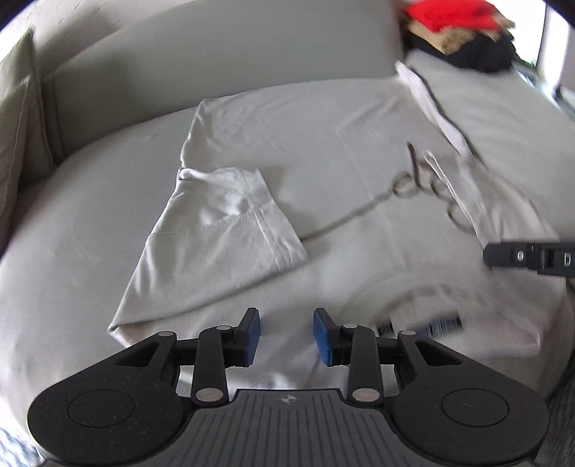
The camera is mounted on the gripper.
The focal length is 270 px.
Prompt: Give me the range from the camera to the grey sofa near [72, 223].
Response: It's about 28.0 cm away.

Prompt: Work out which of point [188, 156] and point [441, 296] is closer to the camera.
Response: Looks like point [441, 296].

Prompt: Which is closer: the dark label near [446, 324], point [444, 184]?
Response: The dark label near [446, 324] sits closer.

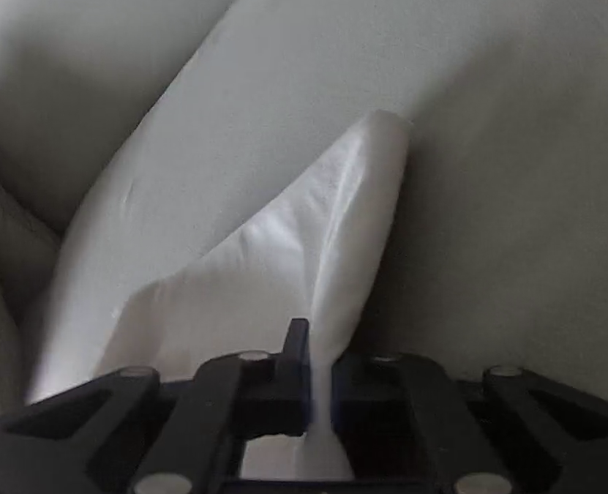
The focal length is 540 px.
Prompt: Give me the range from the camera to point [138, 259].
Response: It's about 37.4 cm away.

Prompt: Work out which of point [36, 67] and point [402, 275] is closer to the camera.
Response: Looks like point [402, 275].

Prompt: Which is closer: point [492, 139], point [379, 81]?
Response: Point [492, 139] sits closer.

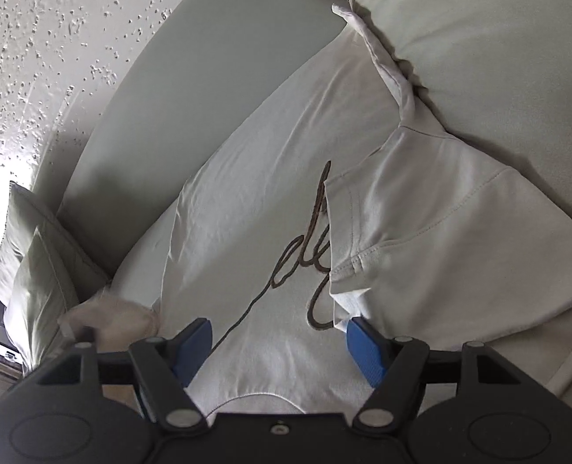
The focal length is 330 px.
Prompt: Give me the range from the camera to the white T-shirt near [271, 188].
Response: It's about 34.6 cm away.

Prompt: Work out which of point [131, 78] and point [468, 156] is closer to the camera.
Response: Looks like point [468, 156].

Prompt: Which is closer: the pale cushion near [509, 52], point [24, 100]?
Response: The pale cushion near [509, 52] sits closer.

